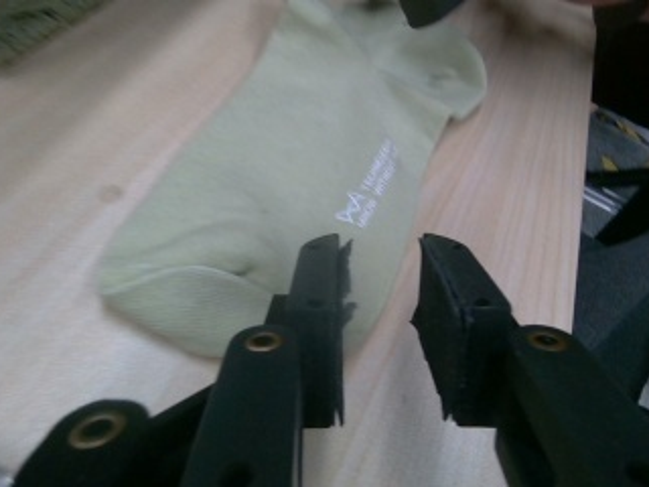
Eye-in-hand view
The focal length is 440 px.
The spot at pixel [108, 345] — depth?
about 4.2 in
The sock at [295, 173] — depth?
about 5.8 in
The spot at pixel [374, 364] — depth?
about 4.9 in
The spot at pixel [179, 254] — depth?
about 4.7 in
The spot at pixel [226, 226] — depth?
about 5.1 in
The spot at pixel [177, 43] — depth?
about 6.4 in
